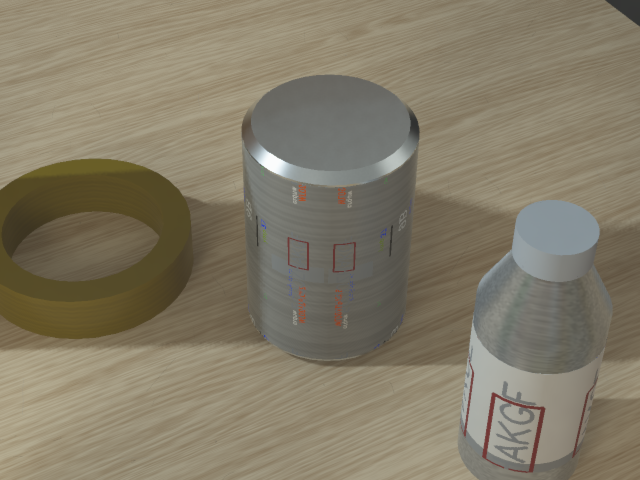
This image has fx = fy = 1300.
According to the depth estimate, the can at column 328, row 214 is 52.1 centimetres from the camera.
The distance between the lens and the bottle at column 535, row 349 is 47.3 centimetres.
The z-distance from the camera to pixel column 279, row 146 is 52.2 centimetres.
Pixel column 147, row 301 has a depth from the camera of 59.4 centimetres.
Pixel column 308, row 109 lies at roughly 54.1 centimetres from the camera.
